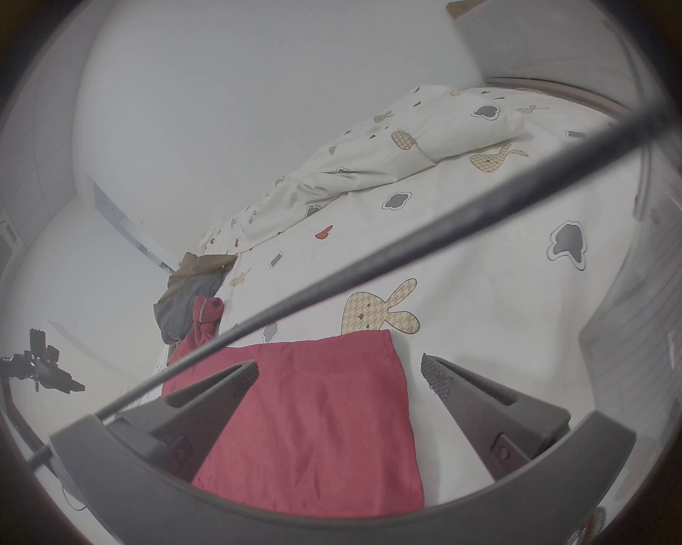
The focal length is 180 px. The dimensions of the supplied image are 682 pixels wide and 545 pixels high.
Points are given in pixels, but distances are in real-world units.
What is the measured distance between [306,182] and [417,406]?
0.458 m

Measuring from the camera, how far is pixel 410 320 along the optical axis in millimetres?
140

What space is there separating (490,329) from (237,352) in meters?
0.282

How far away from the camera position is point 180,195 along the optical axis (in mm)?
1050

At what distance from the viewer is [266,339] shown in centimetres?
24.1

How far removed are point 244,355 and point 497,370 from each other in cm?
25.8

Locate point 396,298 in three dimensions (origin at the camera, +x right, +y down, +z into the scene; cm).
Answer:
(5.1, 2.3, 16.1)

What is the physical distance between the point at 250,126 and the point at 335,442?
1.113 metres

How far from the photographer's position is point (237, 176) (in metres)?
0.913

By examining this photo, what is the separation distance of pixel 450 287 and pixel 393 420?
10.5 cm

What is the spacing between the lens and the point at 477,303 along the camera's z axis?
0.367 feet

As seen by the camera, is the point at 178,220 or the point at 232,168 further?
the point at 178,220

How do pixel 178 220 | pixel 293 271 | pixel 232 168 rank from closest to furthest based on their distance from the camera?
pixel 293 271 → pixel 232 168 → pixel 178 220

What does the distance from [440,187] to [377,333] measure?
0.211m

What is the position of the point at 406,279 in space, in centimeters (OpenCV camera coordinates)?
(6.1, 0.6, 16.7)

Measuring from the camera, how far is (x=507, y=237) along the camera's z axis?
0.121m

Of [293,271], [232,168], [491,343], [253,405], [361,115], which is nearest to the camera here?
[491,343]

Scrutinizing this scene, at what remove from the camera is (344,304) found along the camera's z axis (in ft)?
0.641

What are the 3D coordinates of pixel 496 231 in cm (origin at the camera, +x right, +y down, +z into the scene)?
(13.8, -3.7, 13.2)

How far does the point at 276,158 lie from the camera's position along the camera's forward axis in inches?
32.41

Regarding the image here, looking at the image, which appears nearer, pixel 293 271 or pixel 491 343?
pixel 491 343

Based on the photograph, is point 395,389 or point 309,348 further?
point 309,348

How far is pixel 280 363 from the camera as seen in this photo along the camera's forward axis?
0.573 ft
